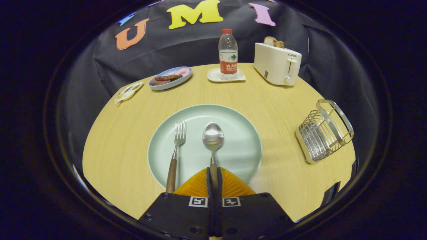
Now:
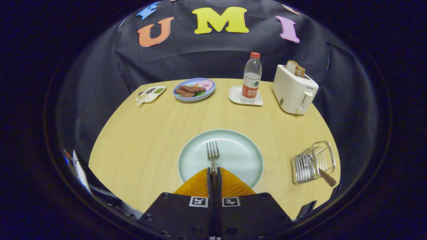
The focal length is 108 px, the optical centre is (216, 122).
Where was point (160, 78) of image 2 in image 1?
[139, 77]
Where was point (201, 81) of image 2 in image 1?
[178, 70]
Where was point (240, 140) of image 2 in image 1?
[224, 115]
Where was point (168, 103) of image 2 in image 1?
[145, 95]
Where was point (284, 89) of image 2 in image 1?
[265, 62]
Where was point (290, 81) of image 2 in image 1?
[270, 52]
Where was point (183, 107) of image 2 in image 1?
[159, 96]
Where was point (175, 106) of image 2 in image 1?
[151, 97]
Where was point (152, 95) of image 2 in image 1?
[130, 92]
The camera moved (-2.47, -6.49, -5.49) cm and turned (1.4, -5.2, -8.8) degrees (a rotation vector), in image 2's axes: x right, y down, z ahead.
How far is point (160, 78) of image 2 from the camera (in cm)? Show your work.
In image 1: (139, 77)
Lens distortion: too large to triangulate
Depth by eye ≈ 71.7 cm
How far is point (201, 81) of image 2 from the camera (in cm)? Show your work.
In image 1: (178, 70)
Lens distortion: too large to triangulate
Depth by eye ≈ 54.7 cm
